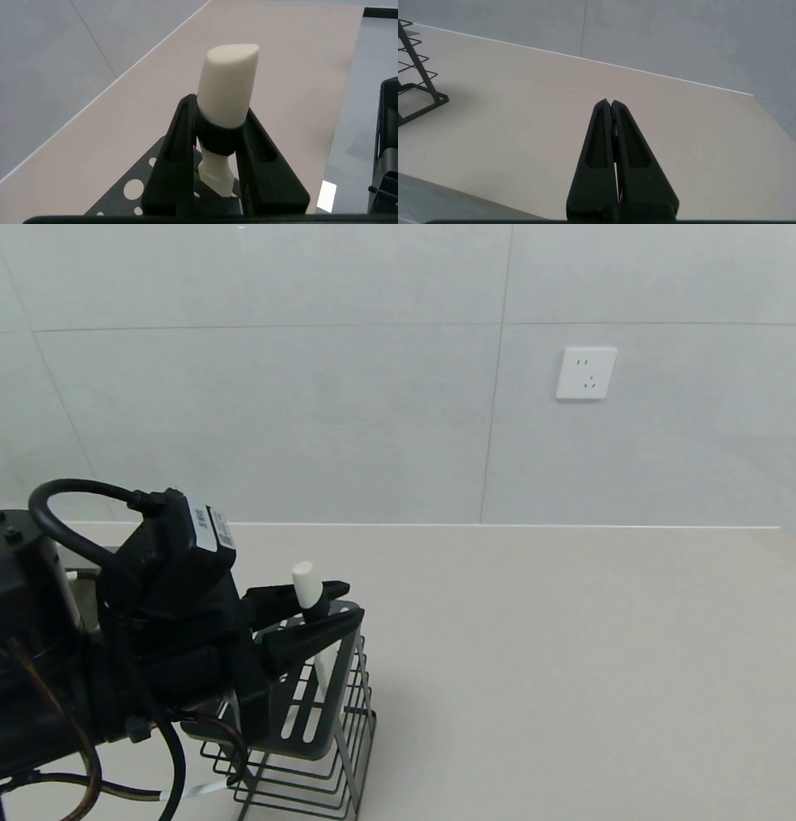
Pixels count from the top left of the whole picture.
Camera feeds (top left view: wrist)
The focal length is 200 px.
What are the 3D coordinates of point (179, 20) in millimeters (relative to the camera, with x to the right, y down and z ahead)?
(-64, -363, 781)

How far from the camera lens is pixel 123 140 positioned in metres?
0.47

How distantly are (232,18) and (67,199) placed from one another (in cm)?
76.4

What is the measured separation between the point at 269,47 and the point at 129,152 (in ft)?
1.65

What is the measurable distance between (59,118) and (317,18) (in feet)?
2.79

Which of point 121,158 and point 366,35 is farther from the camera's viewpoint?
point 366,35

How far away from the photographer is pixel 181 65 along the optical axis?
622 mm

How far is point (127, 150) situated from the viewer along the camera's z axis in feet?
1.47

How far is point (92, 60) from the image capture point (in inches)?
21.10

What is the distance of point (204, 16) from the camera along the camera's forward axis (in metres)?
0.82

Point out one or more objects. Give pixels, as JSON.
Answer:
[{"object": "white handle", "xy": [227, 87]}]

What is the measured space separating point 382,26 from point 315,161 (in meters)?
2.50

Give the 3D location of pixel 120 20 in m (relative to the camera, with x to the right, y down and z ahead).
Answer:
(-0.215, -0.264, 0.567)

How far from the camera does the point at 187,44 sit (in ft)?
2.29

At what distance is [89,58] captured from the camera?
0.53 meters

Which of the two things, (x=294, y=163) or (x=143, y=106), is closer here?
(x=294, y=163)

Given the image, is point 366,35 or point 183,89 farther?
point 366,35

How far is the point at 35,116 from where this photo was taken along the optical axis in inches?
18.28
